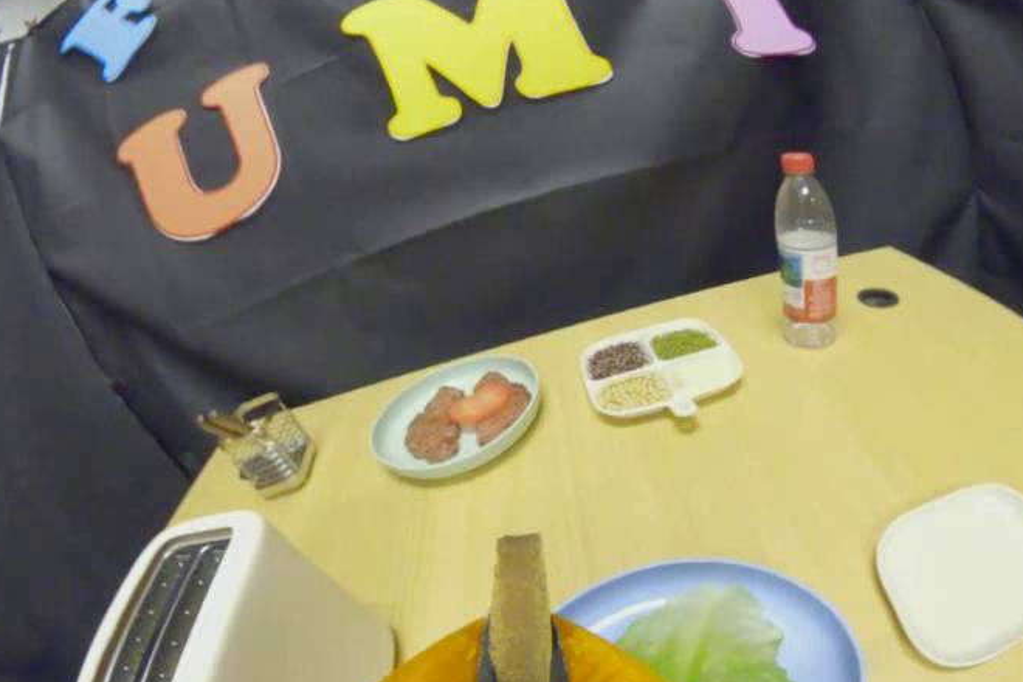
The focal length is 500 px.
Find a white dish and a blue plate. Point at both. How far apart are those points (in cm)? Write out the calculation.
White dish: at (459, 377), depth ≈ 63.5 cm
Blue plate: at (817, 644), depth ≈ 21.2 cm
Offset across the image ≈ 31.8 cm
Depth offset = 63.5 − 21.2 = 42.3 cm
Distance = √(offset across the image² + depth offset²) = √(31.8² + 42.3²) = 52.9 cm
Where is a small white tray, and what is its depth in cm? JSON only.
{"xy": [701, 372], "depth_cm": 49.7}
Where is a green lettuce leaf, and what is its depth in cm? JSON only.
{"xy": [701, 640], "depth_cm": 24.0}
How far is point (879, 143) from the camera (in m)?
0.638
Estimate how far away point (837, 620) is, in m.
0.209
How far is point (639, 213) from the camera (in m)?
0.739
